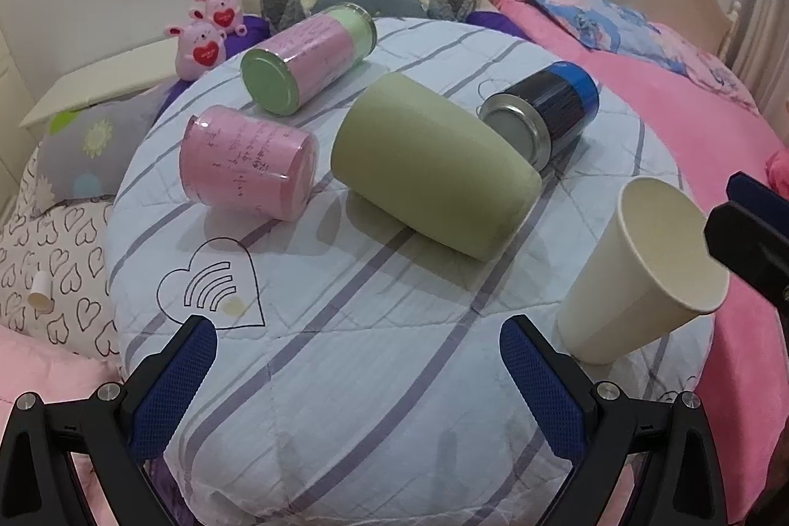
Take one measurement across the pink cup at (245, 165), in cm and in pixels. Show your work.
Actual size ≈ 5.3 cm
Edge pixels: (233, 208), (260, 119)
Apparent size = √((260 - 233)² + (208 - 119)²) = 93 px
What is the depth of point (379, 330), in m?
0.17
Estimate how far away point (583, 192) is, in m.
0.22
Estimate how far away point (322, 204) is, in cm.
22.1
